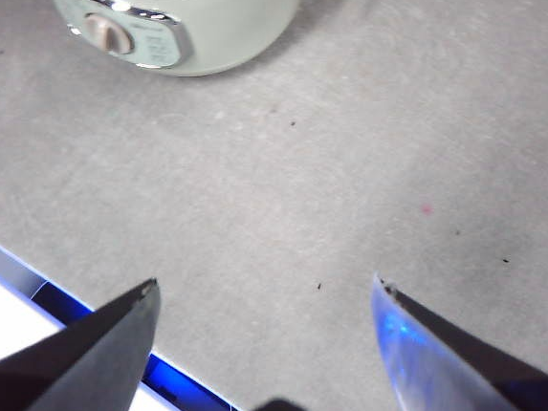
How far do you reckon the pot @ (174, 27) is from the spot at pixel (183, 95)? approx 10.6 cm
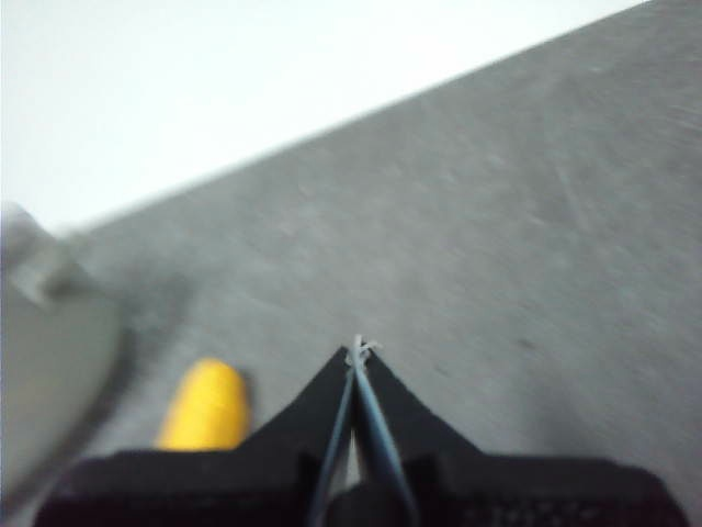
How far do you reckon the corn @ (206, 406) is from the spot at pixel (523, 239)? approx 25.0 cm
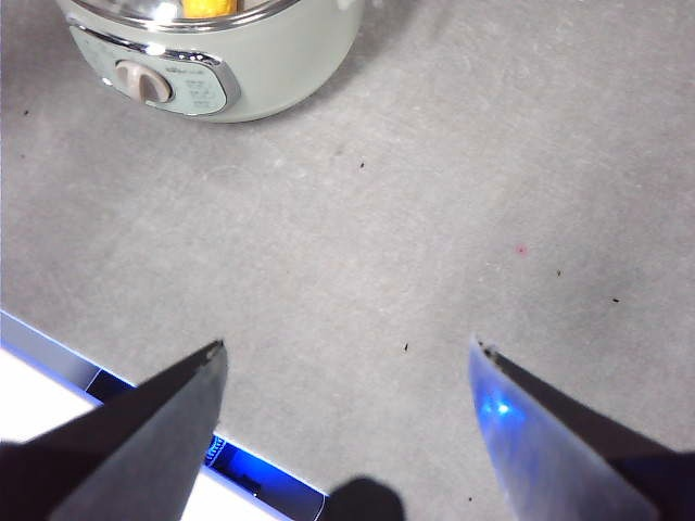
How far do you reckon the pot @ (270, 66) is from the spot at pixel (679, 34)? approx 41.5 cm
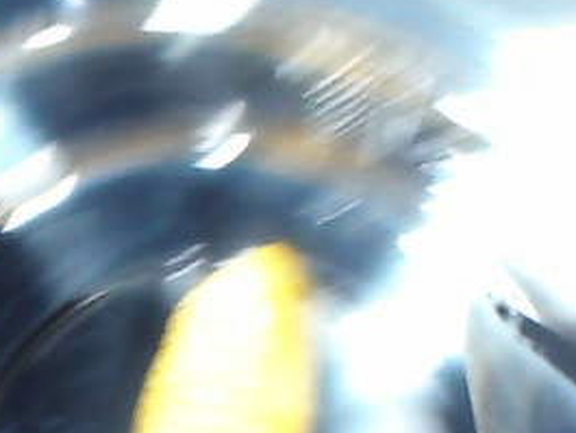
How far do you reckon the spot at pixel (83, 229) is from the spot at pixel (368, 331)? approx 8.3 cm
